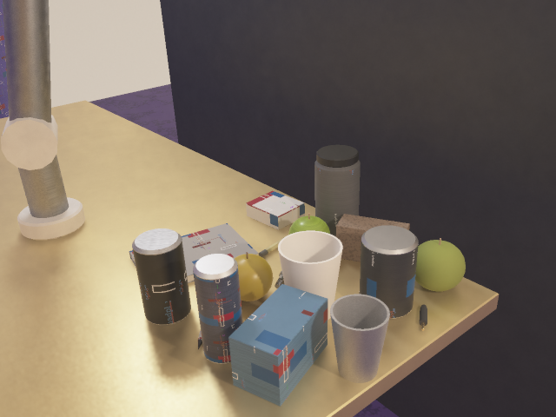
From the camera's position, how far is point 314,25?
1376 mm

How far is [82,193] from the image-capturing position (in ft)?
3.78

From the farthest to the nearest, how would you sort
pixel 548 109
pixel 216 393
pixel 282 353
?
pixel 548 109 → pixel 216 393 → pixel 282 353

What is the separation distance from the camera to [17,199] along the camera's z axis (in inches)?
44.81

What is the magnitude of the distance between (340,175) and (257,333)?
0.35 m

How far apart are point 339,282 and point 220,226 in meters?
0.26

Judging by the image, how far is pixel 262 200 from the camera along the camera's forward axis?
40.14 inches

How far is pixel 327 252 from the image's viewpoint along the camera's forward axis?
74.5cm

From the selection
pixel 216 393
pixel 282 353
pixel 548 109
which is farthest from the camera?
pixel 548 109

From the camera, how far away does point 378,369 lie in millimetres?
653

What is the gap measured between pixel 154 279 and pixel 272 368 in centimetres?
21.2

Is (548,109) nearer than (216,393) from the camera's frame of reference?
No

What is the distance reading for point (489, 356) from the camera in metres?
1.28

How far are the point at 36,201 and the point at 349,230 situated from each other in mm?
564

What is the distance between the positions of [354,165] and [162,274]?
36.1cm

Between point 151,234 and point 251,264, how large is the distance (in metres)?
0.14

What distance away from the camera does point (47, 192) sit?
0.96 metres

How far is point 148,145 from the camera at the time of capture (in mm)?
1411

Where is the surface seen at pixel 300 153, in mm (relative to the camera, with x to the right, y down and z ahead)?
(65, -163, 1588)

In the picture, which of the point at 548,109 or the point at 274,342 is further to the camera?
the point at 548,109

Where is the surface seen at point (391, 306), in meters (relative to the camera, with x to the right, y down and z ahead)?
(0.151, 0.131, 0.722)

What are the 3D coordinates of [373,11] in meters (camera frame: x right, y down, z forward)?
(0.216, -0.444, 1.220)
